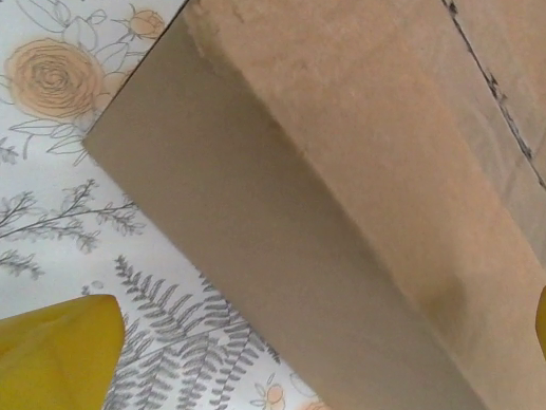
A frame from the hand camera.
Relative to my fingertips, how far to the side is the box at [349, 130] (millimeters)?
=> right: 5 mm
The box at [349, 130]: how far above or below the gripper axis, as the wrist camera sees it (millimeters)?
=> up: 39 mm
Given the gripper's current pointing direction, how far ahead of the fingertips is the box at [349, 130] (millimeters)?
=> 13 mm
